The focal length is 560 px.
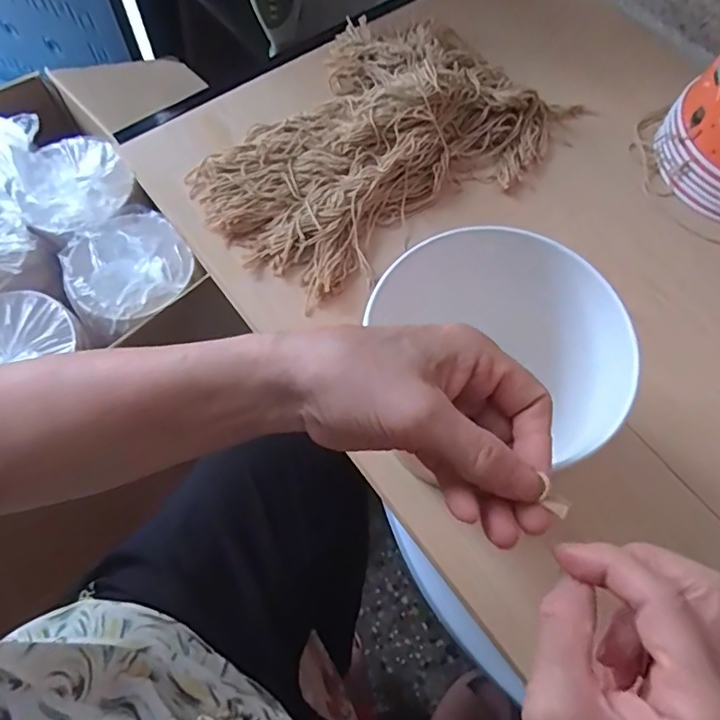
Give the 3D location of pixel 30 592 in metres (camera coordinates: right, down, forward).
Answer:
(-0.266, 0.188, 0.457)

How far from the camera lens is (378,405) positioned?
23.8 cm

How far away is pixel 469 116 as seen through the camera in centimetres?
57.5

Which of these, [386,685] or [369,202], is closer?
[369,202]

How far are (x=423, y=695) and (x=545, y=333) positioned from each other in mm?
831

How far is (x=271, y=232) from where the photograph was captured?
51.8cm

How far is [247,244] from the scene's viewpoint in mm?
514

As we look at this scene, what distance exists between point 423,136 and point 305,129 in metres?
0.116

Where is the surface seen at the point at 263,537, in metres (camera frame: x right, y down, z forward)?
(-0.089, 0.163, 0.520)

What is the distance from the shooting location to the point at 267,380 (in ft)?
0.859

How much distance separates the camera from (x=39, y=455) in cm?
30.1

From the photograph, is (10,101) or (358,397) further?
(10,101)

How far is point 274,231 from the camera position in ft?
1.700

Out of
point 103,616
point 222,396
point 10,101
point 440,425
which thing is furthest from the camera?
point 10,101

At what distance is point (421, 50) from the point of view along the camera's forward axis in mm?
601

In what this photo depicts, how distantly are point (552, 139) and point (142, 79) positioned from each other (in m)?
0.784

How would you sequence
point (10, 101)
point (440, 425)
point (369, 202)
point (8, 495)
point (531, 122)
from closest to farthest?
point (440, 425), point (8, 495), point (369, 202), point (531, 122), point (10, 101)

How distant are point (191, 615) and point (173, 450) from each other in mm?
250

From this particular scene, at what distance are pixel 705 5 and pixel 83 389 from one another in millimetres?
778

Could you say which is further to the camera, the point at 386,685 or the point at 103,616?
the point at 386,685

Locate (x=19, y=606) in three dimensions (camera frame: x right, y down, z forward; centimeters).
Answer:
(-27.6, 19.9, 45.7)

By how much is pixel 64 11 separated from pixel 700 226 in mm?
1256

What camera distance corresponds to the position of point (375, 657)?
97.0 centimetres
